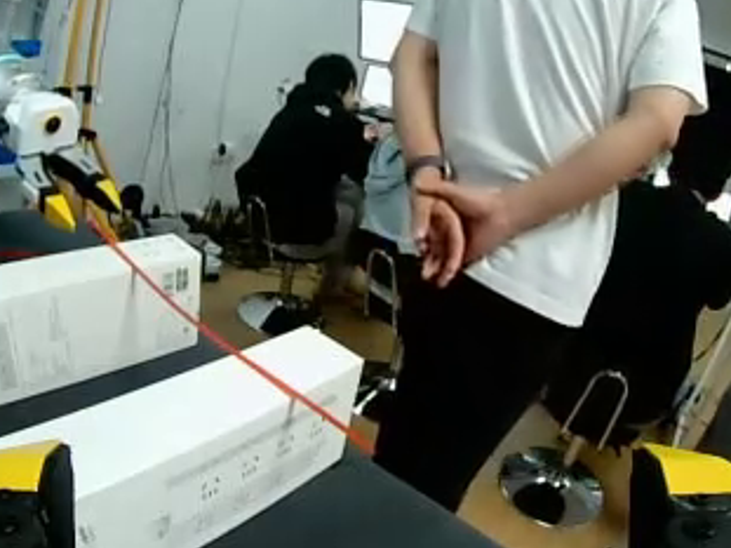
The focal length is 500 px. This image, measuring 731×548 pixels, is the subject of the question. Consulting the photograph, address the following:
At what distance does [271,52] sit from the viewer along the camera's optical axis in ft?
9.596

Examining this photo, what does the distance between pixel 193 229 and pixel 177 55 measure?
987 millimetres

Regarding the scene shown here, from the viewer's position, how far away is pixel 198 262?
0.476 meters

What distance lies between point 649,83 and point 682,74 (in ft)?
0.172

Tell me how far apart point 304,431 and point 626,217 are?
44.25 inches

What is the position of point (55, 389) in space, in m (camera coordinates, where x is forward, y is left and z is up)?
(0.393, 0.290, -0.114)

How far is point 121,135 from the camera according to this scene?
7.679 ft

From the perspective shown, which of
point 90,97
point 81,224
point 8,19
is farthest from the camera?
point 90,97

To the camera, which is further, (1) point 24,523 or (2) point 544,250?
(2) point 544,250

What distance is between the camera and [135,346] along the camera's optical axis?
0.453 metres

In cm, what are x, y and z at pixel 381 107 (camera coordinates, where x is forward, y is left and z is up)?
(251.5, -8.9, 87.9)

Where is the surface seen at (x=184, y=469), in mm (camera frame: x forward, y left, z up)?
(253, 101, -112)

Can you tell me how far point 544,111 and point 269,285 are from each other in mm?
1948

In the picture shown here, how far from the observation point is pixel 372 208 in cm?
138.7

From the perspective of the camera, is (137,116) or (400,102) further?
(137,116)

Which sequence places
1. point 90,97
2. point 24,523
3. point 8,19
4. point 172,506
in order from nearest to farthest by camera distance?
point 24,523
point 172,506
point 8,19
point 90,97

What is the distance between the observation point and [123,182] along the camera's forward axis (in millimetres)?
2461

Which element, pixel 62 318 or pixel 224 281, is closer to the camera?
pixel 62 318

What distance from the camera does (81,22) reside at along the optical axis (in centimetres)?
149.7

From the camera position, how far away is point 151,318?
45.8cm

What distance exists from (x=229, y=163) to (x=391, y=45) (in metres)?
1.280

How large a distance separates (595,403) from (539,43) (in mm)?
890

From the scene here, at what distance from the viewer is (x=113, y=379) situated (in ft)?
1.417
